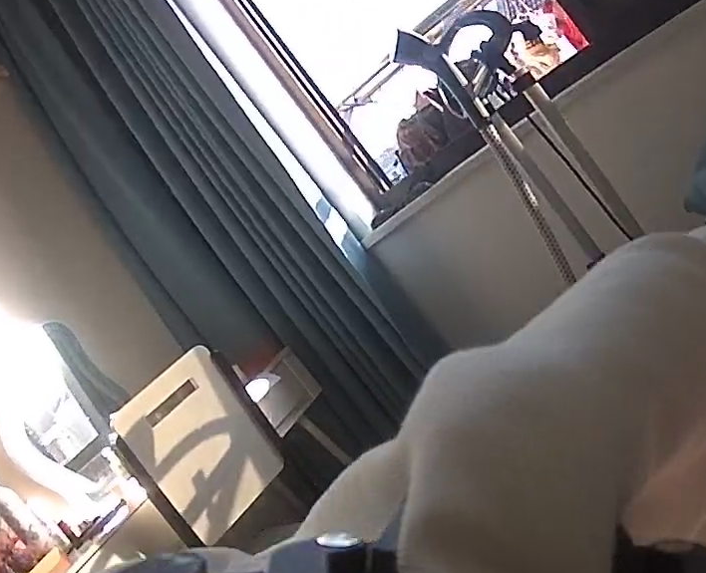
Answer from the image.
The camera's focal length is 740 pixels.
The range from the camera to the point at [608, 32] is 161 centimetres.
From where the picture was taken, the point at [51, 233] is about 215 centimetres away.
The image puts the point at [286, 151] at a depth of 197 centimetres.
